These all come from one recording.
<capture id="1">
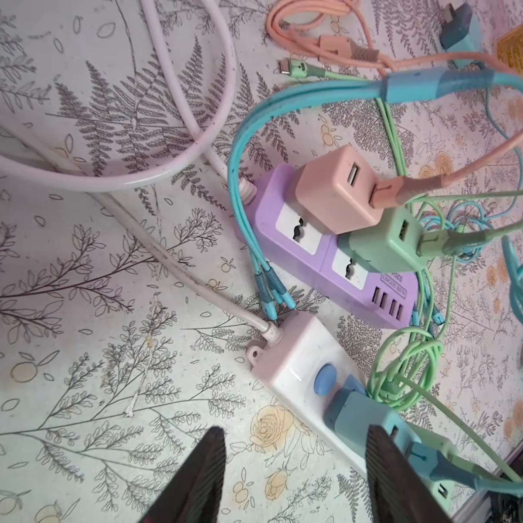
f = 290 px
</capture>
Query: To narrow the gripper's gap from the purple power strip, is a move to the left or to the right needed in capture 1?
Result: right
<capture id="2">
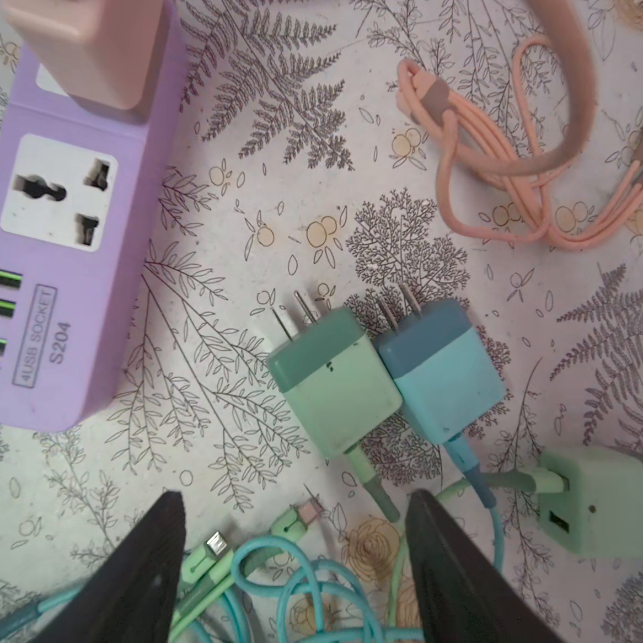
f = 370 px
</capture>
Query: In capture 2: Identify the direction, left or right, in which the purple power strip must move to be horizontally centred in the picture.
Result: right
